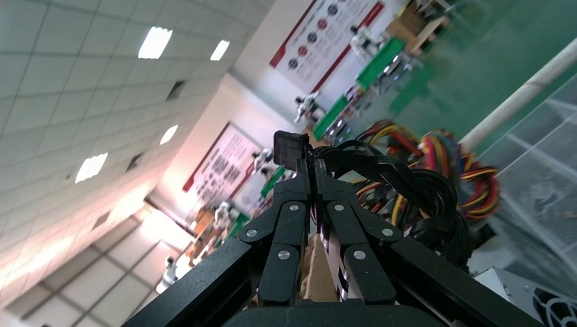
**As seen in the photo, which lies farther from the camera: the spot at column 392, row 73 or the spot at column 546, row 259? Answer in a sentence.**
When the spot at column 392, row 73 and the spot at column 546, row 259 are compared by camera distance, the farther is the spot at column 392, row 73.

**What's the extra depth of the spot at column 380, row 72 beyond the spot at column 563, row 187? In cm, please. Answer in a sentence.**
The difference in camera distance, the spot at column 380, row 72 minus the spot at column 563, row 187, is 640.6cm.

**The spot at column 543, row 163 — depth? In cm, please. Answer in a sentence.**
Looking through the camera, the spot at column 543, row 163 is about 46.9cm away.

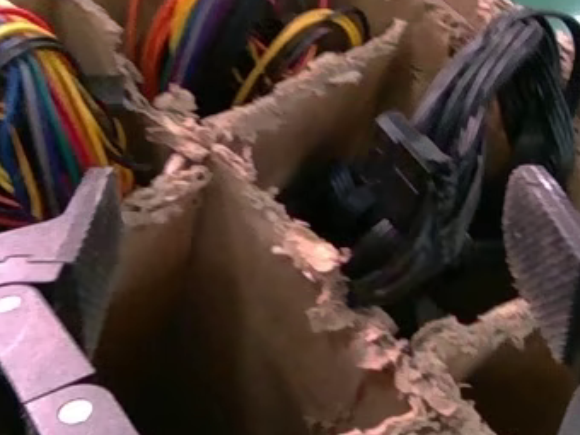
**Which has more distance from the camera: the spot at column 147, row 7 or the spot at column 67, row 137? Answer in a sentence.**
Of the spot at column 67, row 137 and the spot at column 147, row 7, the one sitting further away is the spot at column 147, row 7.

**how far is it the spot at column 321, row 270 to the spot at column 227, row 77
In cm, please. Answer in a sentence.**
A string stretched from the spot at column 321, row 270 to the spot at column 227, row 77 would measure 7.9cm.

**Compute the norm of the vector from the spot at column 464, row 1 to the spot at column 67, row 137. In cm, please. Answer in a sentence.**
The actual distance between the spot at column 464, row 1 and the spot at column 67, row 137 is close to 14.3cm.

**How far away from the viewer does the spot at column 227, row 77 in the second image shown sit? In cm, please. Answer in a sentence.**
Looking through the camera, the spot at column 227, row 77 in the second image shown is about 24.0cm away.

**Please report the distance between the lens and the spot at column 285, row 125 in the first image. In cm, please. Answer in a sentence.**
Measured from the camera, the spot at column 285, row 125 in the first image is 852.7cm away.

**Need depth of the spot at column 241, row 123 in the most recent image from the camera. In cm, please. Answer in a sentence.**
The camera sees the spot at column 241, row 123 in the most recent image at a depth of 21.7cm.

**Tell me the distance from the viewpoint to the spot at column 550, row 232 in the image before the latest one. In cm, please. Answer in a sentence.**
From where the picture was taken, the spot at column 550, row 232 in the image before the latest one is about 38.4cm away.

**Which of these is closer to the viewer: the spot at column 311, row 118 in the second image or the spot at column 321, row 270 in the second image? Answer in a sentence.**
Between the spot at column 311, row 118 in the second image and the spot at column 321, row 270 in the second image, the one closer to the camera is the spot at column 321, row 270 in the second image.

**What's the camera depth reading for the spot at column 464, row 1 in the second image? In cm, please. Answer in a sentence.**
Relative to the camera, the spot at column 464, row 1 in the second image sits at a depth of 24.9cm.

